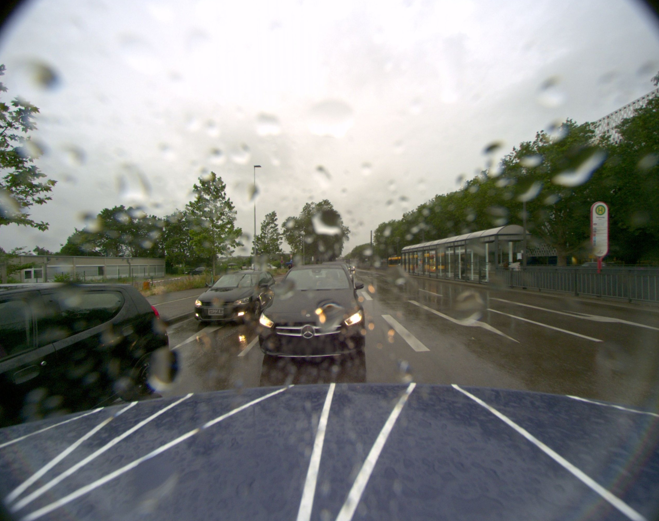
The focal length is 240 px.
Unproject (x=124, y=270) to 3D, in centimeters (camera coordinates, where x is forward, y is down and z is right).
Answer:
(4526, 191, -3848)

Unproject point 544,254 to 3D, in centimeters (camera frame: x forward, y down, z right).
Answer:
(6347, -166, 5849)

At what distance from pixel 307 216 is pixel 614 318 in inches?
2217

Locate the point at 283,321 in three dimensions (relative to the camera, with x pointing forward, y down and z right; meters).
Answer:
(3.59, 0.93, -0.70)

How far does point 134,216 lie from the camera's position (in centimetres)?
5750

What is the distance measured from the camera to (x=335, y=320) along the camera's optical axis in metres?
3.51

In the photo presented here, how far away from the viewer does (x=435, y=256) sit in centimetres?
1905

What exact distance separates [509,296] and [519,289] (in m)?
0.97

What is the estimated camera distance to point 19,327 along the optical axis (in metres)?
1.88

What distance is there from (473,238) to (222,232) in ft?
56.8

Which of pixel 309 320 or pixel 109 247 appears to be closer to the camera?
pixel 309 320

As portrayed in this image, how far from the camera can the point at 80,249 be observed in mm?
57547

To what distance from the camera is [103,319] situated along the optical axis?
2585mm

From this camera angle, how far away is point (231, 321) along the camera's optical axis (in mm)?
6063

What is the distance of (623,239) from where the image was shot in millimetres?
36760

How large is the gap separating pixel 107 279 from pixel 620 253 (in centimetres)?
7988

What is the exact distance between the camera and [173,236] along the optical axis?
182ft

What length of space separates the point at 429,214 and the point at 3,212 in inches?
2519

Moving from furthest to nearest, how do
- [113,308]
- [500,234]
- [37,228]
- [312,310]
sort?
[500,234] → [37,228] → [312,310] → [113,308]

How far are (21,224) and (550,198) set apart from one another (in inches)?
1895

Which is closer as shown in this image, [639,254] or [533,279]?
[533,279]

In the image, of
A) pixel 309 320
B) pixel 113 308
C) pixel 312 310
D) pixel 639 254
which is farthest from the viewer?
pixel 639 254

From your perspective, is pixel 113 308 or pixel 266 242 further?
pixel 266 242
